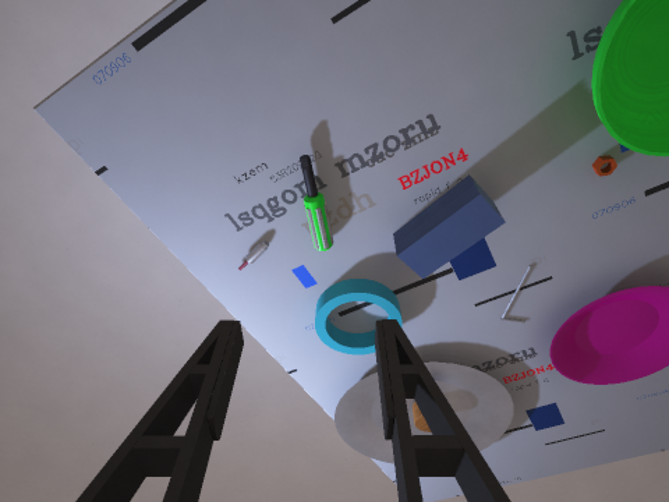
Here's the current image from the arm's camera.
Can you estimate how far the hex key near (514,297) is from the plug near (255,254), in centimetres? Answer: Roughly 29.6 centimetres in a straight line.
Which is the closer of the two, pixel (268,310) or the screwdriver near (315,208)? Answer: Should be the screwdriver near (315,208).
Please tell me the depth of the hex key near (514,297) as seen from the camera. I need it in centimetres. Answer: The camera is 47.3 centimetres from the hex key near (514,297).
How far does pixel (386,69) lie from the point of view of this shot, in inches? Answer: It's roughly 13.3 inches from the lens.
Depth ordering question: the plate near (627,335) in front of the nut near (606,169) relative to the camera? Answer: no
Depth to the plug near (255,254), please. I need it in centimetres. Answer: I'd estimate 43.7 centimetres.
